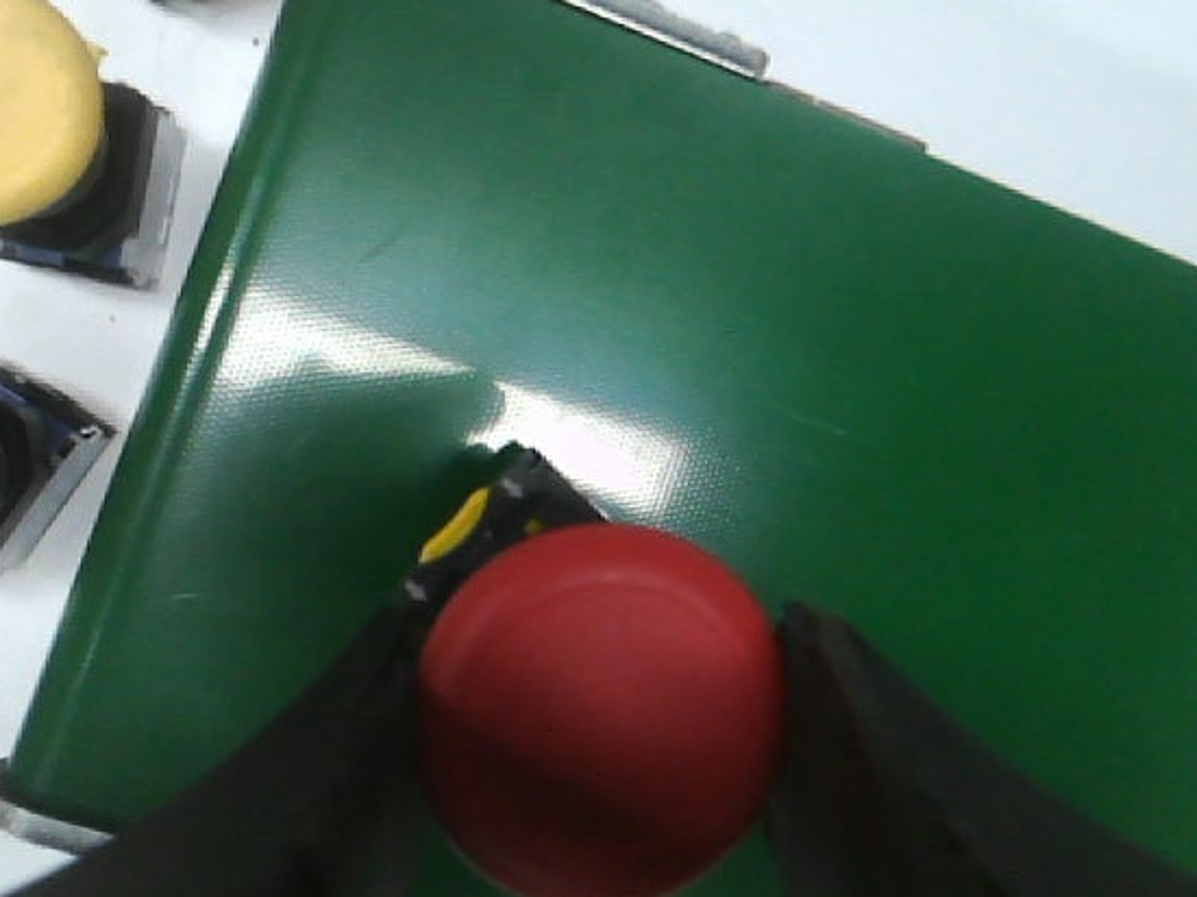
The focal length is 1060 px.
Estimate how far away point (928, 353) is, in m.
0.189
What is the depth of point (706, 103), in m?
0.181
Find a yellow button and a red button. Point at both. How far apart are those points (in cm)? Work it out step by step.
Yellow button: pixel (3, 90), depth: about 15.8 cm
Red button: pixel (603, 682), depth: about 11.2 cm
Gap in the image plane: about 11.7 cm
Depth gap = 15.8 - 11.2 = 4.6 cm
Total distance = sqrt(gap in the image plane^2 + depth gap^2) = sqrt(11.7^2 + 4.6^2) = 12.6 cm
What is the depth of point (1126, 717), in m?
0.196
